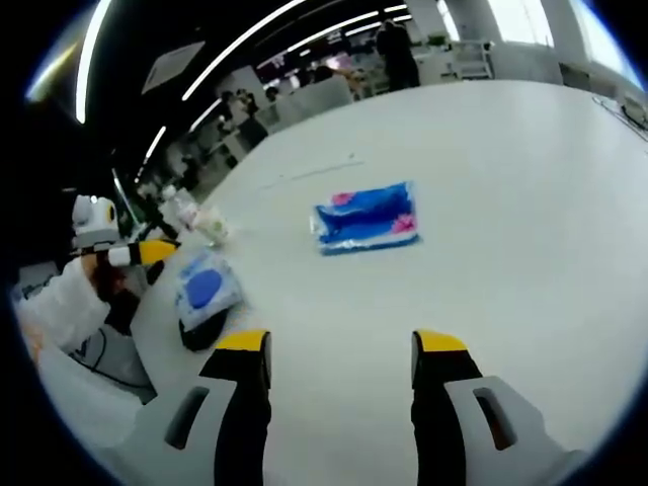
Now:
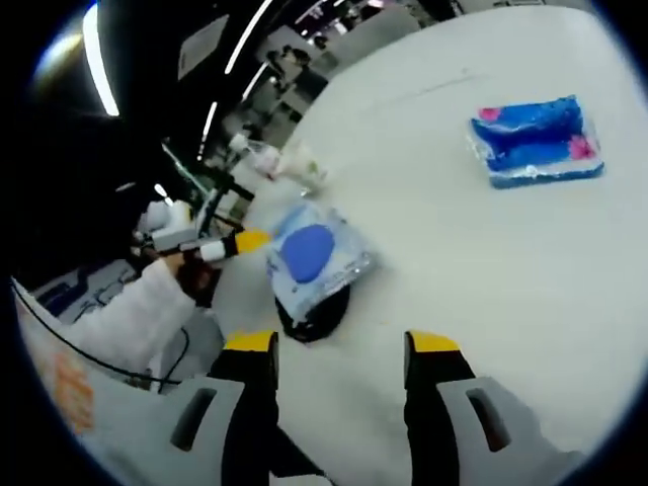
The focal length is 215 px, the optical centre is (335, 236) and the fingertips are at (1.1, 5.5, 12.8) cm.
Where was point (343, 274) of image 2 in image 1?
[219, 304]
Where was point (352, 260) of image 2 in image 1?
[226, 296]
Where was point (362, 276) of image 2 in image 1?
[231, 307]
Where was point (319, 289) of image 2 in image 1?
[205, 313]
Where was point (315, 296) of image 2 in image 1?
[201, 317]
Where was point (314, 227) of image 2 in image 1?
[210, 271]
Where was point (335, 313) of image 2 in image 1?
[214, 331]
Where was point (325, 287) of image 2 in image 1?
[208, 311]
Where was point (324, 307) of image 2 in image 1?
[205, 325]
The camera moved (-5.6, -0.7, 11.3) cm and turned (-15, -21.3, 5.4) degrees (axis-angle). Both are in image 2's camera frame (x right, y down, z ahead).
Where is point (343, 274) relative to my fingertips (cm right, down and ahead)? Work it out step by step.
In image 1: (219, 304)
Lens distortion: too large to triangulate
Estimated depth ~ 19.1 cm
Right of the camera = (x - centre x) * depth / focal length = (343 - 335) * 19.1 / 215 = 0.7 cm
Down from the camera = (y - centre y) * depth / focal length = (274 - 236) * 19.1 / 215 = 3.4 cm
From the fingertips = (right, down, depth) - fingertips = (0.7, 3.4, 19.1) - (1.1, 5.5, 12.8) = (-0.4, -2.1, 6.3) cm
If I closed now, would that point be between the fingertips? no
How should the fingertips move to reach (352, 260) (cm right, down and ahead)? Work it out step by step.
In image 1: (226, 296)
Lens distortion: too large to triangulate
Estimated depth ~ 20.3 cm
Right of the camera = (x - centre x) * depth / focal length = (352 - 335) * 20.3 / 215 = 1.6 cm
Down from the camera = (y - centre y) * depth / focal length = (260 - 236) * 20.3 / 215 = 2.3 cm
From the fingertips = (right, down, depth) - fingertips = (1.6, 2.3, 20.3) - (1.1, 5.5, 12.8) = (0.5, -3.2, 7.5) cm
If I closed now, would that point be between the fingertips? no
